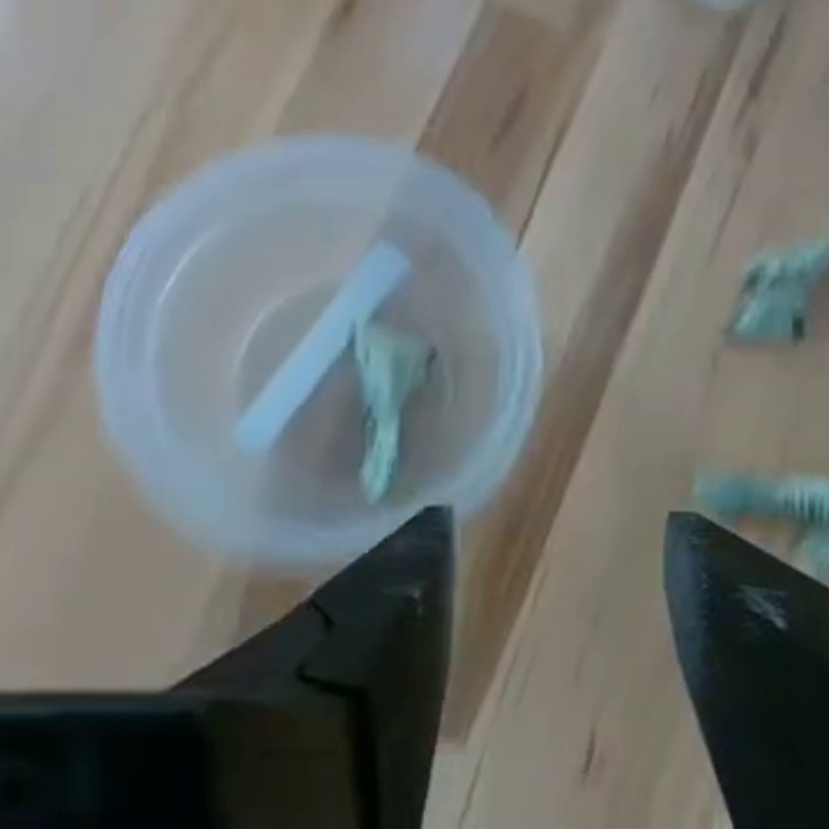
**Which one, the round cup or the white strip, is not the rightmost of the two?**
the round cup

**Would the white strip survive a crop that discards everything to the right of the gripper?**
yes

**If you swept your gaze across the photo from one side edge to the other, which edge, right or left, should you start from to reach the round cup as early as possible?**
left

